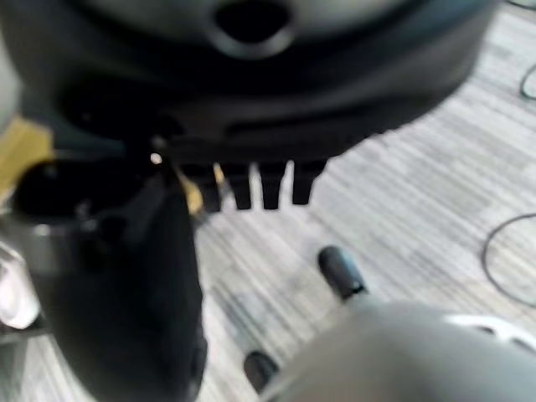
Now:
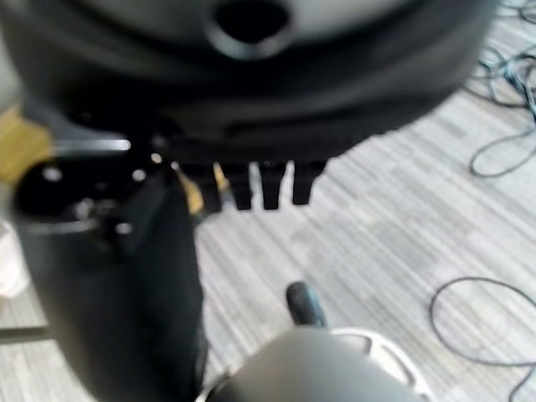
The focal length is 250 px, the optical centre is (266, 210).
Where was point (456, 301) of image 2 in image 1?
[513, 245]
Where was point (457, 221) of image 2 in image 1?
[510, 156]
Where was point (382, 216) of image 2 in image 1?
[419, 163]
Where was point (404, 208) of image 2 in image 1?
[444, 150]
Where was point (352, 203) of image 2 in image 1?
[382, 153]
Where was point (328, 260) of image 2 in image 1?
[362, 218]
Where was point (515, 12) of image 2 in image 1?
out of view
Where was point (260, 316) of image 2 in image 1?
[296, 284]
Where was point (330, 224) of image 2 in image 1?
[360, 180]
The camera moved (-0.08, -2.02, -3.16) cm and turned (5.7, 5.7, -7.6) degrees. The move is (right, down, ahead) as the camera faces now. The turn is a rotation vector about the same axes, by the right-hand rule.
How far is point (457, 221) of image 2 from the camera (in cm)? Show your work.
In image 1: (510, 156)
Lens distortion: small
With the camera's turn undone = (510, 156) rotated by (-5.7, -5.7, 7.6) degrees = (466, 213)
Disparity in x = 466 − 457 = 9 px, too small to triangulate
Estimated depth ≈ 56.5 cm
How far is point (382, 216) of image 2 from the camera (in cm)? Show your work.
In image 1: (419, 163)
Lens distortion: small
With the camera's turn undone = (419, 163) rotated by (-5.7, -5.7, 7.6) degrees = (388, 208)
Disparity in y = 208 − 216 = -8 px, too small to triangulate
Estimated depth ≈ 59.6 cm
